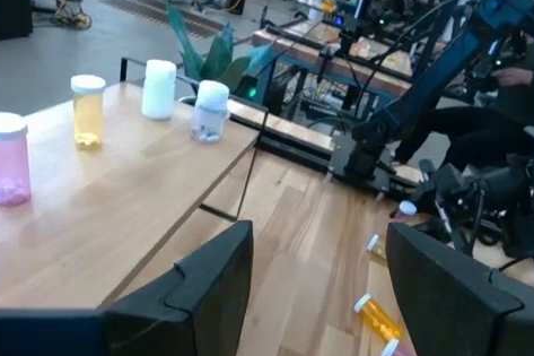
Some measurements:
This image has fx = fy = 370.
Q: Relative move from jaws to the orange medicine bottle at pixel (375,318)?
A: right by 88 millimeters; down by 258 millimeters; forward by 261 millimeters
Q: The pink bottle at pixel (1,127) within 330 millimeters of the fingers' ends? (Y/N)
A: Y
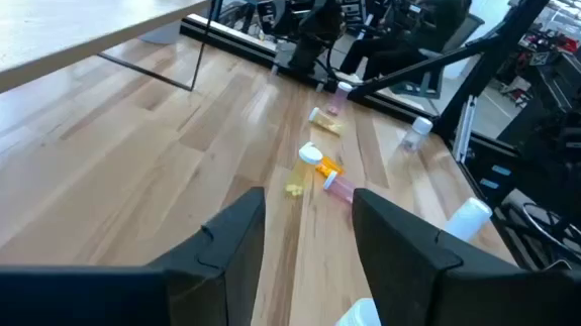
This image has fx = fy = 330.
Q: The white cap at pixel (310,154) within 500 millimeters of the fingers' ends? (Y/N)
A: Y
